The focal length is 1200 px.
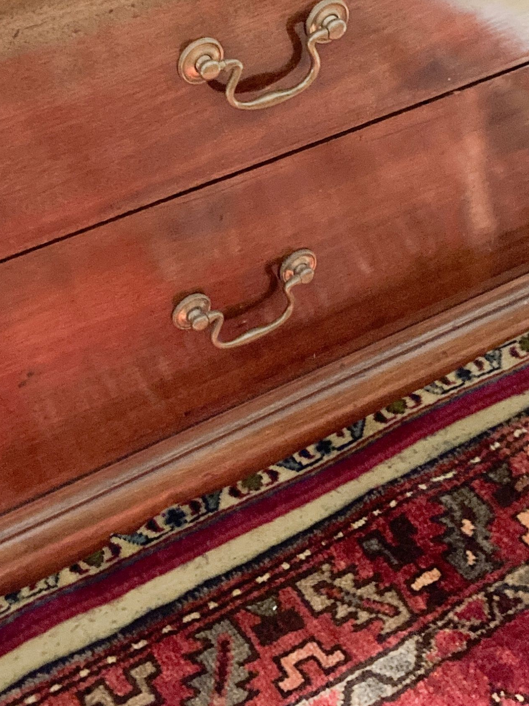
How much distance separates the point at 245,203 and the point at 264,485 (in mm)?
435

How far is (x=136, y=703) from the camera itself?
111 centimetres

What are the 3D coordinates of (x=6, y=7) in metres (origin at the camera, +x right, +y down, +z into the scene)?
(-0.15, -0.21, 0.69)

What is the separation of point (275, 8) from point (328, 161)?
157mm

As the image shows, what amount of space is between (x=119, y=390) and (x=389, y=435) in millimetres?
450

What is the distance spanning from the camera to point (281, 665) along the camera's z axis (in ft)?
3.74

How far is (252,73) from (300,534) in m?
0.54

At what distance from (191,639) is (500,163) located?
0.52 meters

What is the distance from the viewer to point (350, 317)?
1.08m

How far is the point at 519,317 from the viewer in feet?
3.90

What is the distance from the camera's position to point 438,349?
3.77 ft

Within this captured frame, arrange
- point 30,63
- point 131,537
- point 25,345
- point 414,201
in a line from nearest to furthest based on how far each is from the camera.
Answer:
point 30,63
point 25,345
point 414,201
point 131,537

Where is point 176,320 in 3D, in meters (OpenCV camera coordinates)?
(-0.07, -0.03, 0.94)

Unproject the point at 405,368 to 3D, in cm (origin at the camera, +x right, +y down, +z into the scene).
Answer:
(13, 1, 114)

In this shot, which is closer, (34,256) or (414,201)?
(34,256)

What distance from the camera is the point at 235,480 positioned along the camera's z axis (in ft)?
3.56

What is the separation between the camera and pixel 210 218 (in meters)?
0.90

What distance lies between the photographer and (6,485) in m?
0.94

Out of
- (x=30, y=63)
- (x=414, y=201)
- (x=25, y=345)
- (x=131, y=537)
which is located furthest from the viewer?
(x=131, y=537)

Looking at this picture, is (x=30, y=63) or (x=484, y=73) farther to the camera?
(x=484, y=73)

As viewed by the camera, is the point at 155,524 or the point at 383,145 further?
the point at 155,524

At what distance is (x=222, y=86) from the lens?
2.73 ft

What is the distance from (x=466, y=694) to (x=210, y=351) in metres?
0.39
